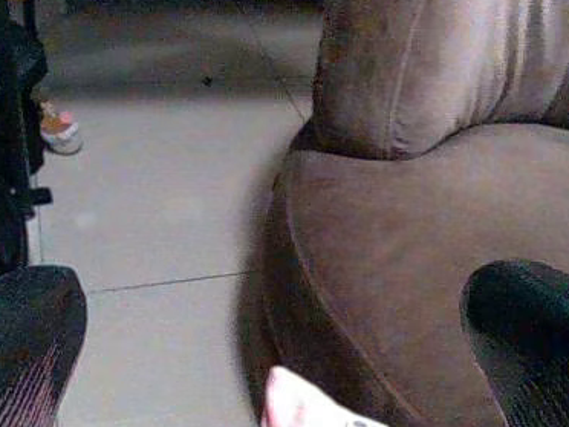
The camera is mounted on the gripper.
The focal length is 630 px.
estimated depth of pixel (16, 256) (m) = 0.846
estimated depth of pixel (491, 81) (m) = 0.718
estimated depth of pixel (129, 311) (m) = 0.923
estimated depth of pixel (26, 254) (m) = 0.855
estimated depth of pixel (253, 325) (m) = 0.948
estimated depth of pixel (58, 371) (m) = 0.087
